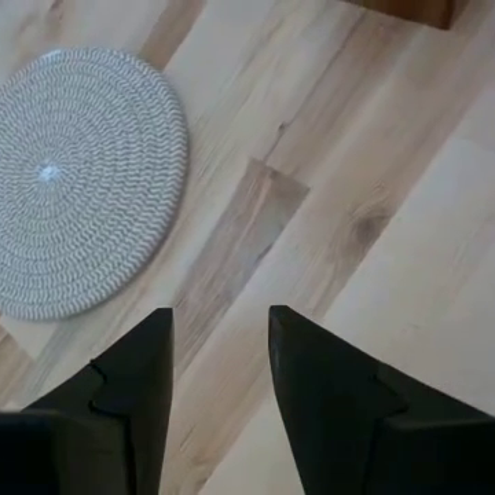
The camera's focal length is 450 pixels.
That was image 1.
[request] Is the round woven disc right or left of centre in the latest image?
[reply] left
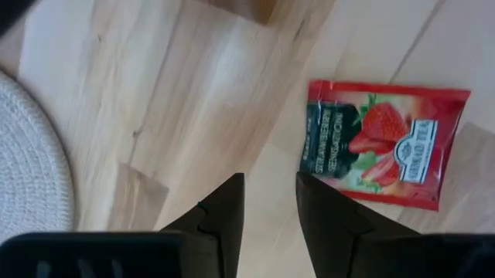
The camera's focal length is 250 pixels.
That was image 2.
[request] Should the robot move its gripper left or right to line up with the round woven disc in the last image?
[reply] left
